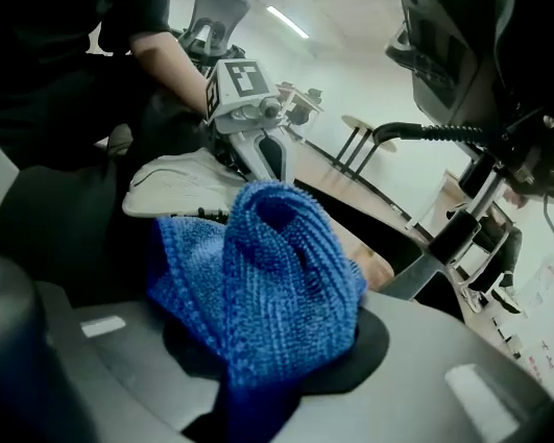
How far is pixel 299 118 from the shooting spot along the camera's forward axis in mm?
2847

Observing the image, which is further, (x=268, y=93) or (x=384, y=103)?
(x=384, y=103)

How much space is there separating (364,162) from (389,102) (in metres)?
1.209

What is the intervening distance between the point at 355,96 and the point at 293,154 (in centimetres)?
339.3

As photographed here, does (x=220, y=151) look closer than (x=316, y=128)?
Yes

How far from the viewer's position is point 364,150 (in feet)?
7.503

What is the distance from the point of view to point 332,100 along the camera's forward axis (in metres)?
2.562

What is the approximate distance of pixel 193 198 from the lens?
0.445ft

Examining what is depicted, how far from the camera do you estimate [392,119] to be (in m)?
1.932

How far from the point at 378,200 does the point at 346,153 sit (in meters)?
1.058

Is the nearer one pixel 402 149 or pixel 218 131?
pixel 218 131

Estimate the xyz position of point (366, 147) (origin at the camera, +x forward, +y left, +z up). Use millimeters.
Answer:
(2253, -1533, 1213)

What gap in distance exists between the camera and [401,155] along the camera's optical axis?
1979 mm

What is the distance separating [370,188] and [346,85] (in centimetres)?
217.2

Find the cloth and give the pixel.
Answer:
[269, 280]

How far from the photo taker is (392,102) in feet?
6.082

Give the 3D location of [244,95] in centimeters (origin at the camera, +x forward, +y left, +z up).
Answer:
(15.8, 4.2, 15.8)

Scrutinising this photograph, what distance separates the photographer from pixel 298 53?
280.3cm
